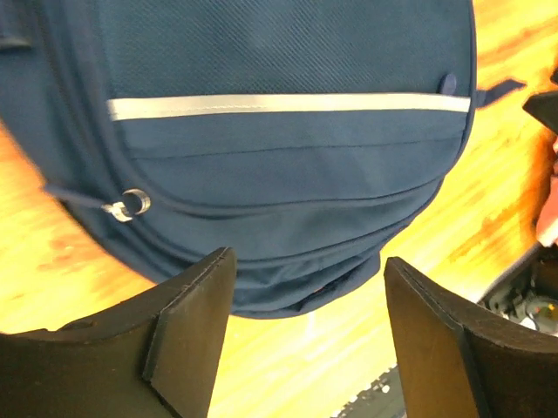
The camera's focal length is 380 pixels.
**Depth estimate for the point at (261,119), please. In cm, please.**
20.0 cm.

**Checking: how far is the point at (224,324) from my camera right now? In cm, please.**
13.5 cm.

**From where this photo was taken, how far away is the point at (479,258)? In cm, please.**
44.1 cm.

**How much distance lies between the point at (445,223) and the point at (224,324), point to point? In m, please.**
0.351 m.

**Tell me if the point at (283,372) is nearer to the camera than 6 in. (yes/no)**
No.

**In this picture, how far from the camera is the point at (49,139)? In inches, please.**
8.1 in.

